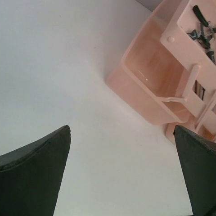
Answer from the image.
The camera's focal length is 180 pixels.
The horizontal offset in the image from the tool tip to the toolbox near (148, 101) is 6cm to the right.
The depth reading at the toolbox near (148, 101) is 41cm.
